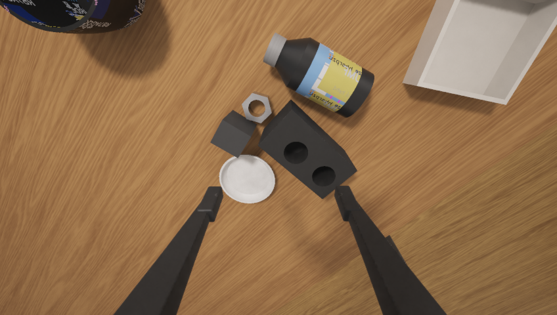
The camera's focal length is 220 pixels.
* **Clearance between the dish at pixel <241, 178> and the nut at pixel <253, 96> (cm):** 4.7 centimetres
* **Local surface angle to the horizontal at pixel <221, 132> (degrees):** 0 degrees
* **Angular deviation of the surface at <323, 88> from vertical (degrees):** 69 degrees
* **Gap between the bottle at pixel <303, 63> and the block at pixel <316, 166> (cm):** 1.3 centimetres
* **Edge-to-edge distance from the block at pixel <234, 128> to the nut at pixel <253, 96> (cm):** 0.4 centimetres
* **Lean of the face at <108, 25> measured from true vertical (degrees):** 7 degrees
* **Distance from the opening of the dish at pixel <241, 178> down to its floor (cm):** 1.1 centimetres
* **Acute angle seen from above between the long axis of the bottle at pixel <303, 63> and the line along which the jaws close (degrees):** 27 degrees
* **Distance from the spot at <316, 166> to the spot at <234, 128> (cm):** 9.8 centimetres
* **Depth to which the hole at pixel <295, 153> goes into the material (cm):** 3.0 centimetres
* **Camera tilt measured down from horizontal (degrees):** 65 degrees
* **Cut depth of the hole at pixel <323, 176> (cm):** 4.0 centimetres
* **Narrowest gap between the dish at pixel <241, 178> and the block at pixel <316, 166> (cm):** 2.9 centimetres
